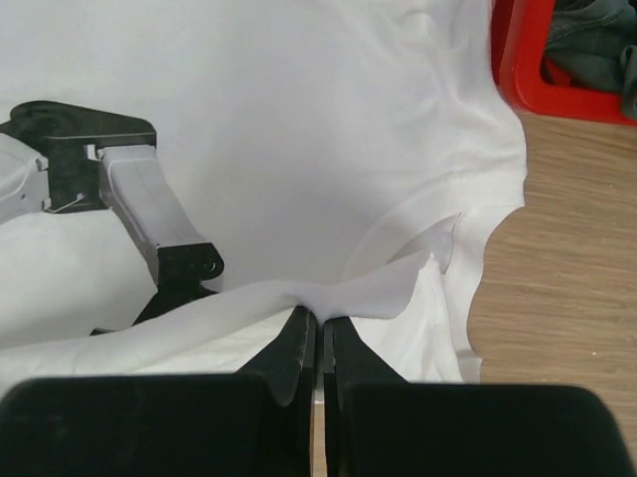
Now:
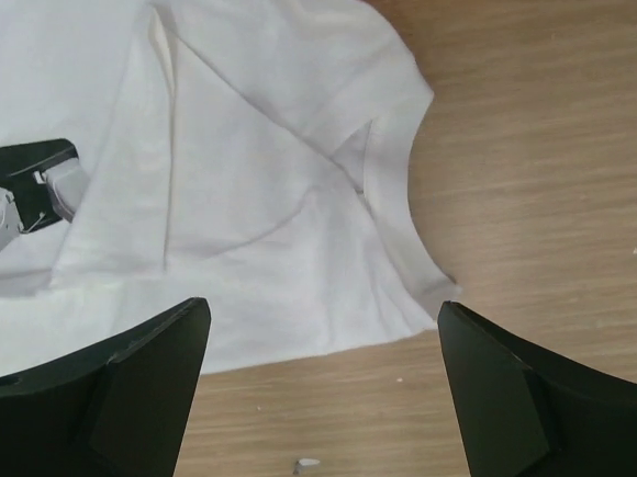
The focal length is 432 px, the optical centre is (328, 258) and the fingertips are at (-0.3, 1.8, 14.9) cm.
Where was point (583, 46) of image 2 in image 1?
[625, 200]
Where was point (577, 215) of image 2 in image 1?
[571, 320]
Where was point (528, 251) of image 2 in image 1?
[529, 339]
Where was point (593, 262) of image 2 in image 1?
[566, 356]
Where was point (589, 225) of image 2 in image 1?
[575, 329]
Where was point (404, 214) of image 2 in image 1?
[469, 296]
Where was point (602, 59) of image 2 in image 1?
[631, 213]
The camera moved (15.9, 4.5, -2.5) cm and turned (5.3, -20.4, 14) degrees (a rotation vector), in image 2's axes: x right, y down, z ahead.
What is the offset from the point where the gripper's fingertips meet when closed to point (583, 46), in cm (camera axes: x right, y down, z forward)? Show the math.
Same point in image 1: (625, 200)
Lens distortion: small
Corrected for the turn = (625, 200) rotated by (-5.3, 20.4, -14) degrees = (897, 104)
Shift in x = 897 - 583 = 314 px
Pixels from centre = 897 - 328 = 569 px
Depth = (focal length * move right - pixels from centre * move ahead) / shift = (432 * 15.9 - 569 * (-2.5)) / 314 = (6868.8 - (-1422.5)) / 314 = 8291.3 / 314 = 26.4 cm
Right of the camera ~ 15.8 cm
Down from the camera ~ -13.2 cm
Offset = (right, down, depth) - fingertips = (15.8, -13.2, 26.4) - (-0.3, 1.8, 14.9) = (16.1, -15.0, 11.5) cm
Would closing now pinch that exact spot? no
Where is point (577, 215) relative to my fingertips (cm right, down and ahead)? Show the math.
Same point in image 1: (571, 320)
Lens distortion: small
Corrected for the turn = (571, 320) rotated by (-5.3, 20.4, -14) degrees = (862, 284)
Shift in x = 862 - 577 = 285 px
Pixels from centre = 862 - 328 = 534 px
Depth = (focal length * move right - pixels from centre * move ahead) / shift = (432 * 15.9 - 534 * (-2.5)) / 285 = (6868.8 - (-1335)) / 285 = 8203.8 / 285 = 28.8 cm
Right of the camera ~ 16.8 cm
Down from the camera ~ -2.9 cm
Offset = (right, down, depth) - fingertips = (16.8, -2.9, 28.8) - (-0.3, 1.8, 14.9) = (17.1, -4.7, 13.9) cm
Would closing now pinch that exact spot? no
